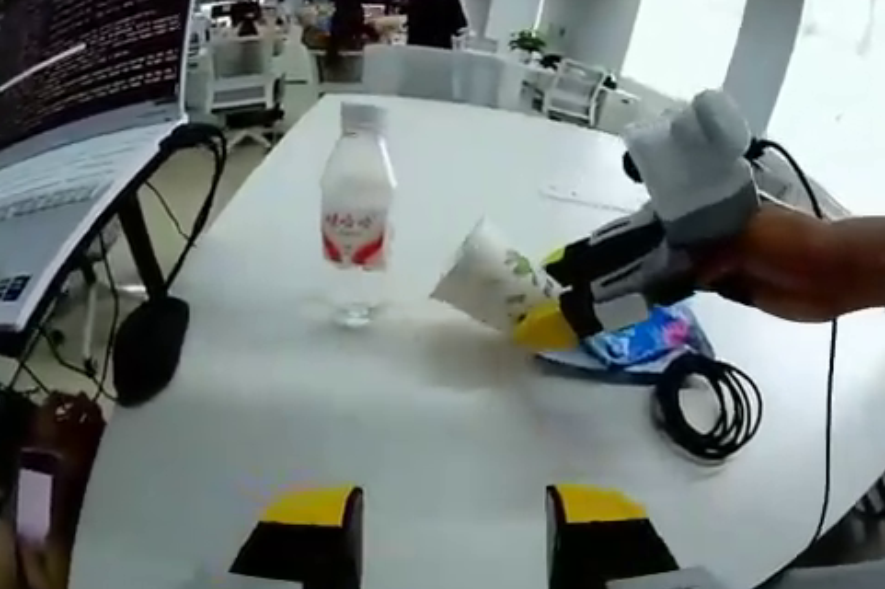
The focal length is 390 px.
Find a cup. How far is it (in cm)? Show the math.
Pixel: (494, 284)
Edge pixels: (457, 257), (527, 313)
Apparent size = √((527 − 457)² + (313 − 257)²) = 90 px
Real size ≈ 6.0 cm
Distance from the camera = focal length × real size / apparent size = 390 × 6.0 / 90 = 26.0 cm
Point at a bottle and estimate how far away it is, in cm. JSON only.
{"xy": [359, 183], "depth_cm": 22.9}
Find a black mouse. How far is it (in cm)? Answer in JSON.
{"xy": [146, 350], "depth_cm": 22.8}
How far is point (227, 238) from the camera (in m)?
0.372
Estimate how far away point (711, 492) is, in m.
0.239
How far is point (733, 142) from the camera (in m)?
0.144
